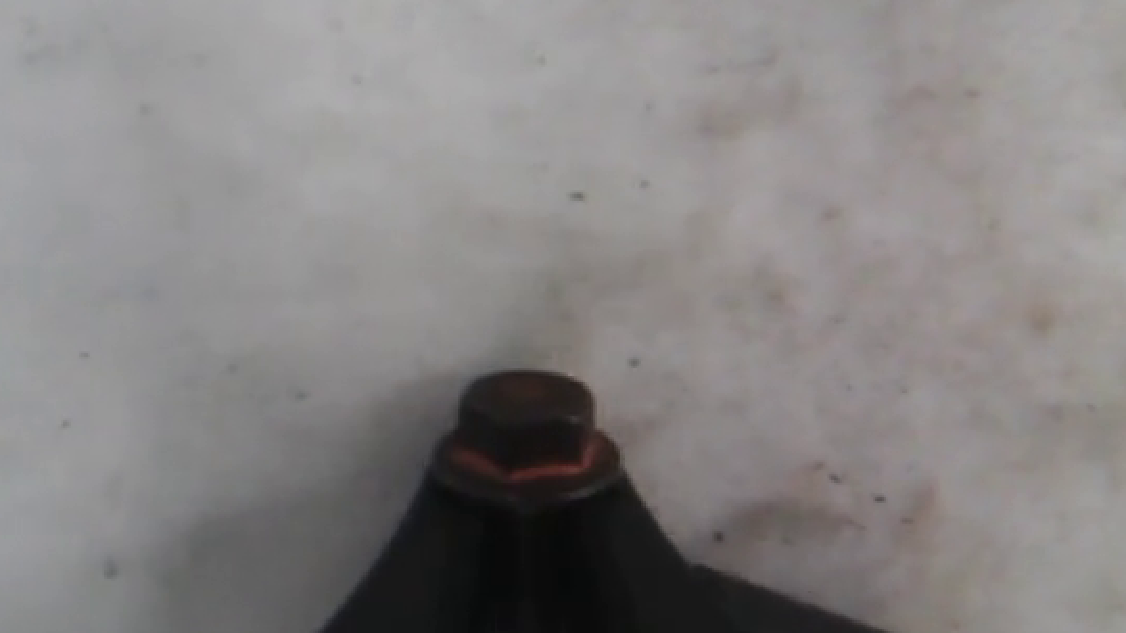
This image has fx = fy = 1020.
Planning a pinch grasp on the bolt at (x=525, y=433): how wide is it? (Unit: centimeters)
My estimate is 1.8 centimeters.

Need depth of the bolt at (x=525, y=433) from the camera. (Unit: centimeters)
About 10.7 centimeters.

